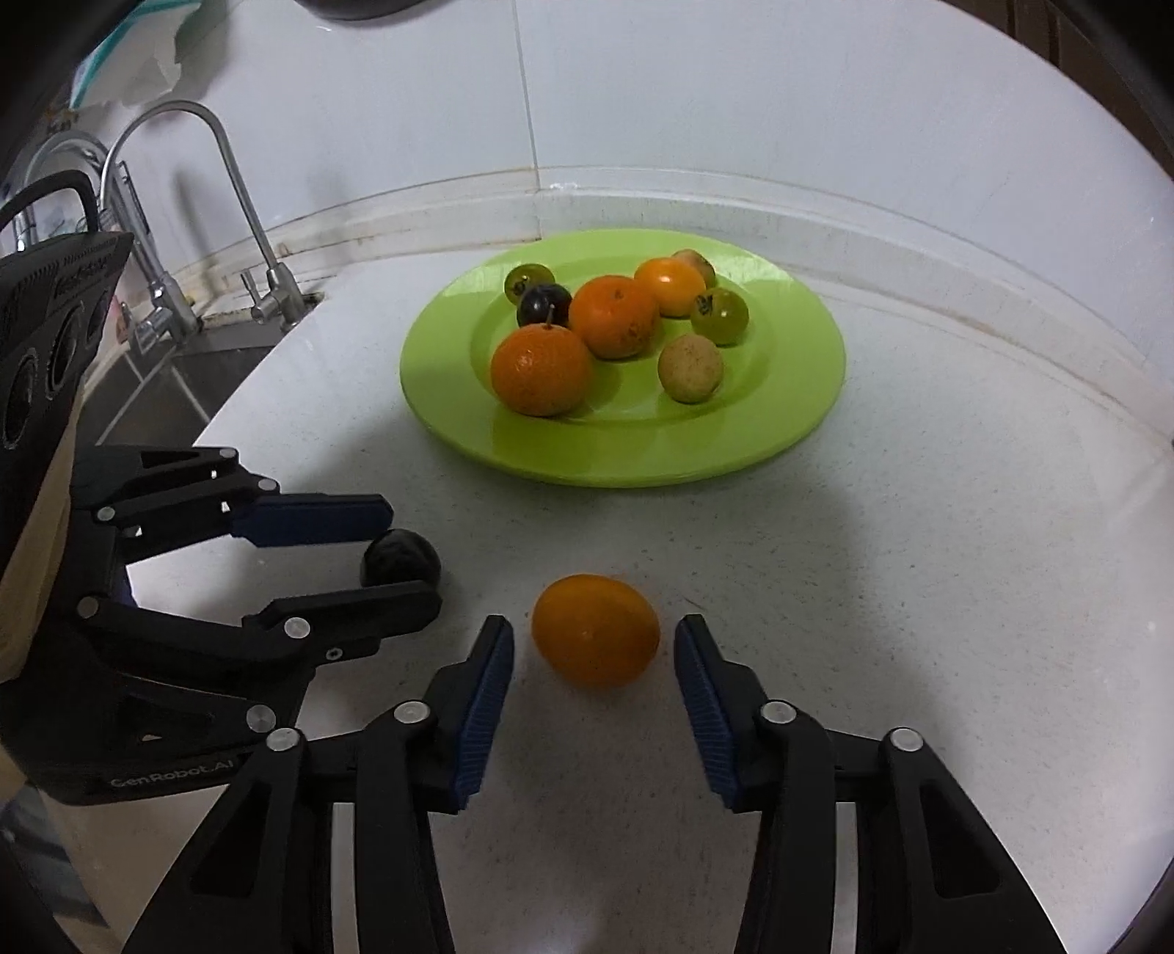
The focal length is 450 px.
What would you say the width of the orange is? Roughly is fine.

4 cm.

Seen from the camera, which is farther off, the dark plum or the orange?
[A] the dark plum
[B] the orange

[A] the dark plum

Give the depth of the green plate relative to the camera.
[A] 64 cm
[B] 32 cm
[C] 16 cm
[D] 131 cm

[C] 16 cm

